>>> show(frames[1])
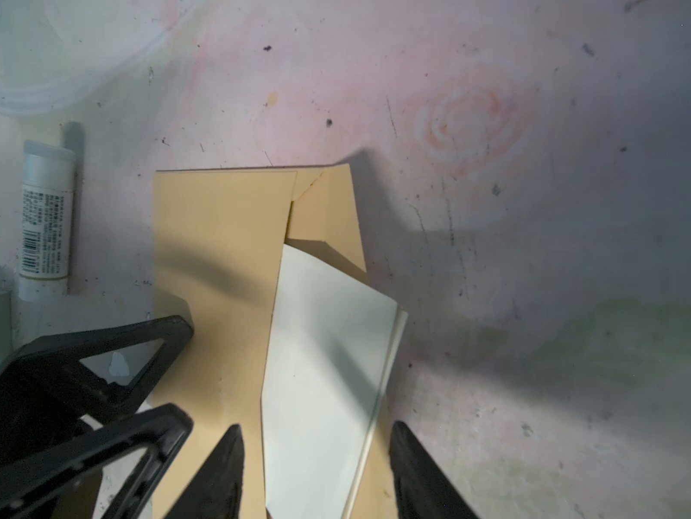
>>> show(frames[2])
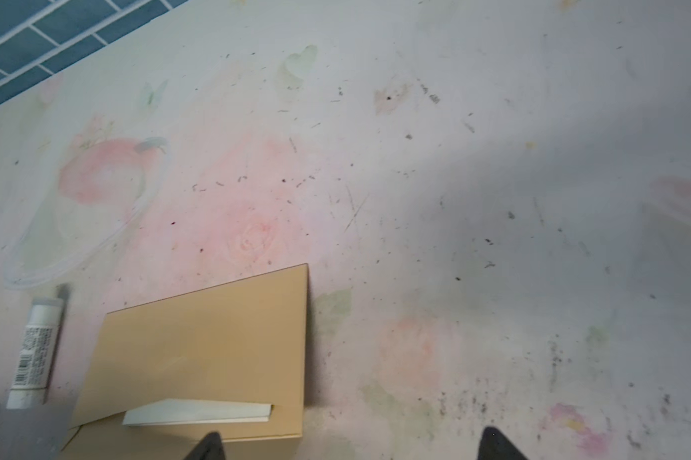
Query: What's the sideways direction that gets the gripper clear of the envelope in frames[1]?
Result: right
